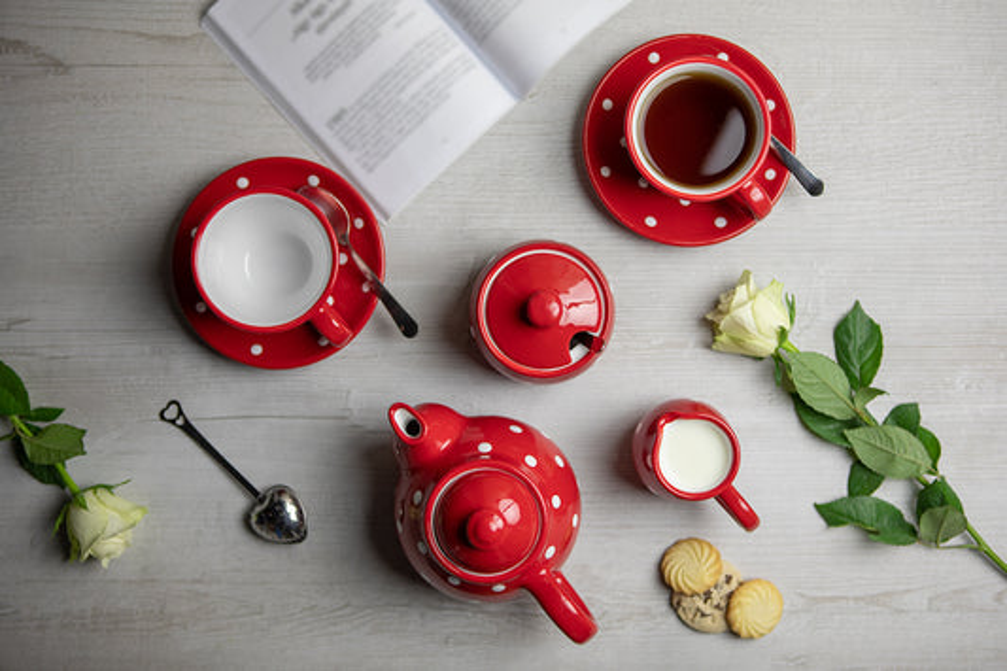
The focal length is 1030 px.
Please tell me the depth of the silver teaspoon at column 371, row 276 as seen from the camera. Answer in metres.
Somewhere near 0.752m.

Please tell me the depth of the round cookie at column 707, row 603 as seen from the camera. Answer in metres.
Somewhere near 0.784m.

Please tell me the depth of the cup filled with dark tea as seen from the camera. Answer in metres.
Somewhere near 0.760m.

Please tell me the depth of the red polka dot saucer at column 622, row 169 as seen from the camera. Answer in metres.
Somewhere near 0.774m.

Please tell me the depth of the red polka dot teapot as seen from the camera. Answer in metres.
Somewhere near 0.652m.

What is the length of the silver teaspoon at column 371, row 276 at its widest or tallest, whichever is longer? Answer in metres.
That's around 0.132m.

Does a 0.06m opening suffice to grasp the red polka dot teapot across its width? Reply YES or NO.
NO.

